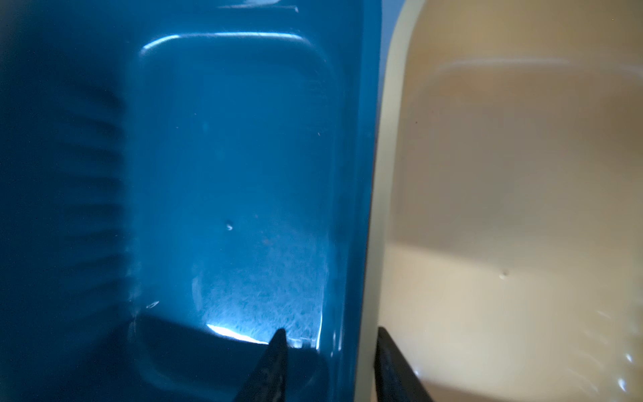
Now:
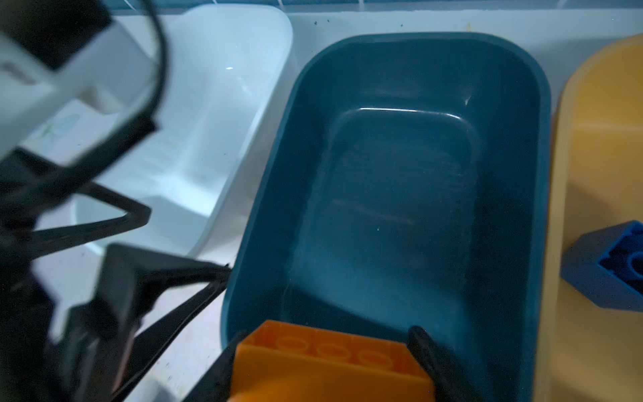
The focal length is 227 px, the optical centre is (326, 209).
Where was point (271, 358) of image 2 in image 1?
moved
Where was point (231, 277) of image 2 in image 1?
moved
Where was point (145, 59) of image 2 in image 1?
moved
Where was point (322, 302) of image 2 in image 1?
[168, 312]
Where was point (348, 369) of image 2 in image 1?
moved
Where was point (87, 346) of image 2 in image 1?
moved
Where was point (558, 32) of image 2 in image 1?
out of view
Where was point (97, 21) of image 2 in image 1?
moved
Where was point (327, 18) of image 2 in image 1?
out of view
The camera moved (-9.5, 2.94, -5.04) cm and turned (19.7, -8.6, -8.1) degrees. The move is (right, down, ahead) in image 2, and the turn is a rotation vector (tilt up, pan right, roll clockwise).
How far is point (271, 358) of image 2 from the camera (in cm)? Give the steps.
Same point in image 1: it moved, so can't triangulate
Estimated depth: about 6.6 cm
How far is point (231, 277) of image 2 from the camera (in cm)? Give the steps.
Same point in image 1: it moved, so can't triangulate
Estimated depth: about 14.5 cm
